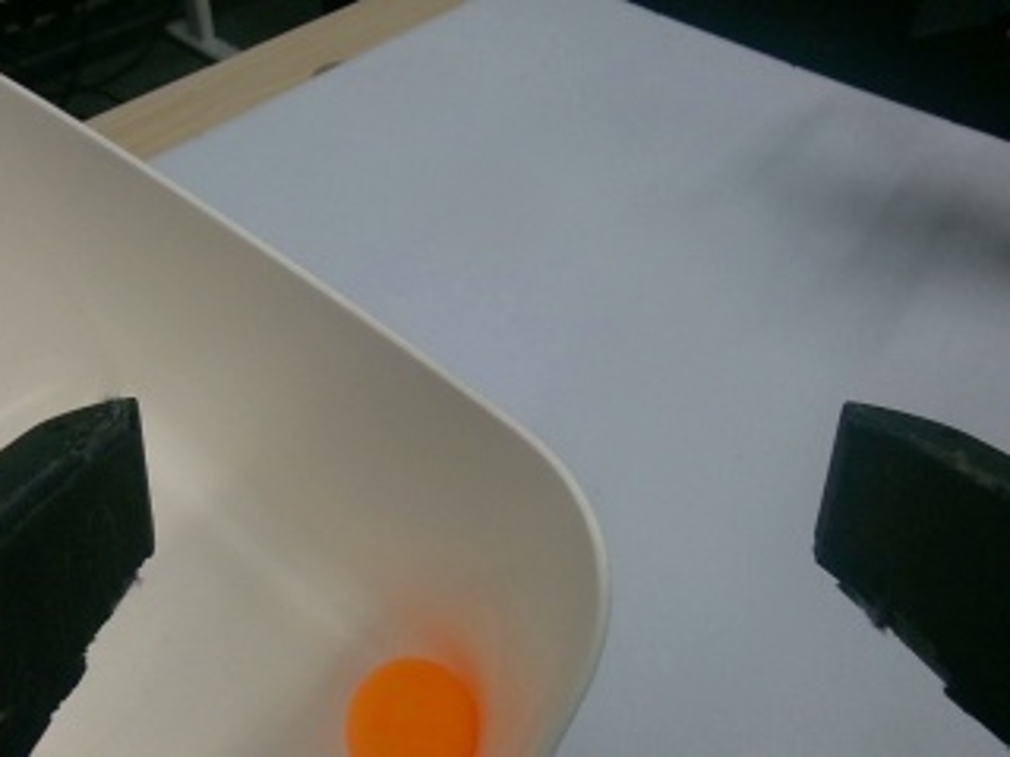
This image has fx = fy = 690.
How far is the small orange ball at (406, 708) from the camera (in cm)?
21.7
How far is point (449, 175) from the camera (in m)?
0.45
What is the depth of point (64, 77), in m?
1.75
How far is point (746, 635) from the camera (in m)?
0.27
